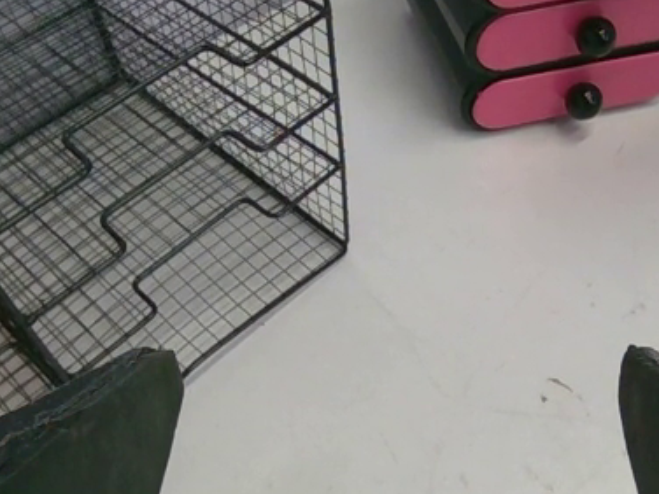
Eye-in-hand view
**What's the depth of pixel [356, 148] in this frame?
A. 0.339 m B. 2.343 m C. 0.645 m D. 1.230 m**
C

**What is the depth value of pixel [535, 156]?
A. 0.286 m B. 0.622 m C. 0.061 m D. 0.132 m**
B

**what is distance of pixel [72, 249] to the camera
A. 1.061 m B. 0.606 m**
B

**Which has the larger distance to the camera, pixel [60, 426] or pixel [242, 270]?
A. pixel [60, 426] B. pixel [242, 270]**
B

**How far is pixel [65, 275] from pixel [535, 156]?
A. 1.268 m B. 0.695 m C. 0.381 m D. 2.312 m**
C

**Depth estimate for pixel [198, 421], please.
A. 1.006 m B. 0.505 m**
B

**Judge whether pixel [65, 275] lies more than 0.84 m away from the camera.
A. No B. Yes**
A

